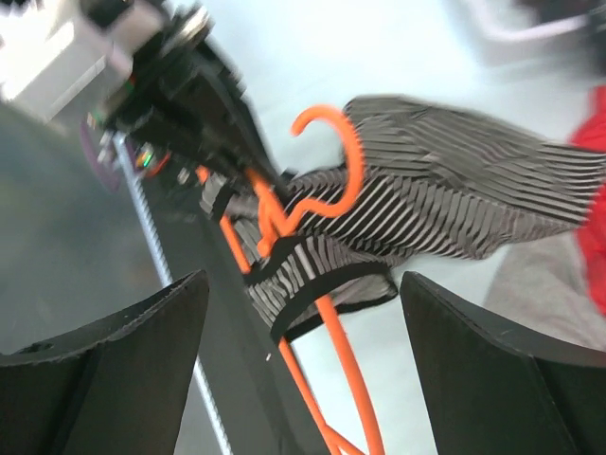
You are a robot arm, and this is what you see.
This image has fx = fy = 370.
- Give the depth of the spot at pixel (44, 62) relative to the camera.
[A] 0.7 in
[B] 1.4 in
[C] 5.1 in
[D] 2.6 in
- C
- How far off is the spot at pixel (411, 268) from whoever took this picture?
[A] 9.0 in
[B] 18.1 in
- B
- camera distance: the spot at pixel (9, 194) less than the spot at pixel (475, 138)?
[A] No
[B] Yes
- A
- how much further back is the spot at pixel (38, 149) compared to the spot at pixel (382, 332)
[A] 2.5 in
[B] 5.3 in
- B
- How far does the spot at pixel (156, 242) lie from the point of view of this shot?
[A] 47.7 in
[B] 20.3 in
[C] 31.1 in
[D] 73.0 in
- B
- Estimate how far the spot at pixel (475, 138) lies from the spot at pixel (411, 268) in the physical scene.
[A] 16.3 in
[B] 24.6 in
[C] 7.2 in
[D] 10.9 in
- C
